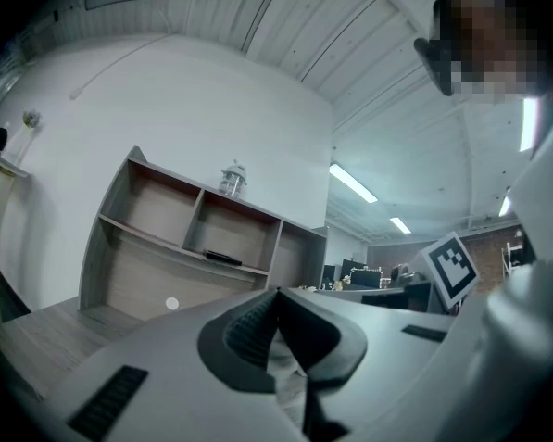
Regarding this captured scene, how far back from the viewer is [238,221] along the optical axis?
595 mm

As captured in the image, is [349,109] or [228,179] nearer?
[228,179]

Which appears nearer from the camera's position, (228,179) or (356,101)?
(228,179)

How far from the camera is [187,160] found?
525 millimetres

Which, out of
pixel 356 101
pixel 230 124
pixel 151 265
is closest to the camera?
pixel 151 265

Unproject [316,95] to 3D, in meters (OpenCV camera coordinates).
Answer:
(0.427, -1.322, 1.148)

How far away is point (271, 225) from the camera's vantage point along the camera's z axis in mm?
599

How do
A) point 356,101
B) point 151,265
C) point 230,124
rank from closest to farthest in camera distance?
point 151,265
point 230,124
point 356,101

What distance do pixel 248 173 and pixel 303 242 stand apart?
44.8 cm

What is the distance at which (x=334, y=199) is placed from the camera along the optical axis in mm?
3132

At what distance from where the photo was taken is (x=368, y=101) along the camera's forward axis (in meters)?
1.092

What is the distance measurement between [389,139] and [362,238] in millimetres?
3774

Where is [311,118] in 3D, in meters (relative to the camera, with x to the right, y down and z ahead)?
(0.299, -0.864, 0.997)

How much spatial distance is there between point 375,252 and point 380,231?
94.2 cm

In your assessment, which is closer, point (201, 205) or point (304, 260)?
point (201, 205)

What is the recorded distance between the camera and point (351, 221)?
12.968ft

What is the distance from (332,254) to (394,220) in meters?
2.091

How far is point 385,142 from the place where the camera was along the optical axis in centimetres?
147.1

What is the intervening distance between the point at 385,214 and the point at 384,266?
210.4cm

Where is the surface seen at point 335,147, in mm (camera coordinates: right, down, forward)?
(889, -1092, 1854)

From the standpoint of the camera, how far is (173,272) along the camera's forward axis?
0.441 meters

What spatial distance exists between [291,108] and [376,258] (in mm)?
5355

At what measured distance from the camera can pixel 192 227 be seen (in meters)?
0.437
